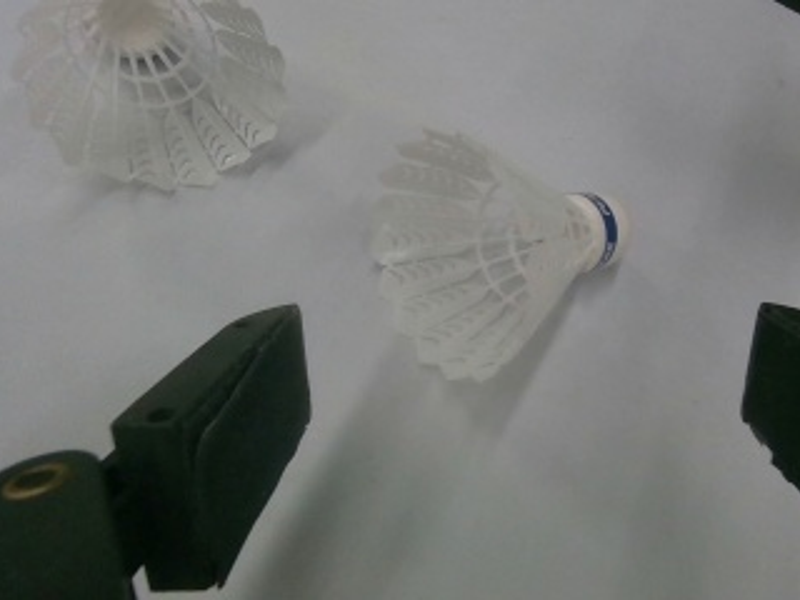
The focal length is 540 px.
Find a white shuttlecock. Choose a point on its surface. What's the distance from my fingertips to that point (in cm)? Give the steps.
Where the fingertips would meet: pixel (519, 336), depth ~ 11.4 cm
White shuttlecock: pixel (151, 73), depth ~ 17.4 cm
Forward = object depth - fingertip depth = 17.4 - 11.4 = 6.0 cm
Right of the fingertips ~ -11.4 cm
Down from the fingertips ~ -8.1 cm
Total distance = sqrt(forward**2 + right**2 + down**2) = sqrt(6.0**2 + (-11.4)**2 + (-8.1)**2) = 15.2 cm
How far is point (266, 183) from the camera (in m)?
0.176
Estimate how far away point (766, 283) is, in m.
0.209
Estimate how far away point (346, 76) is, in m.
0.210
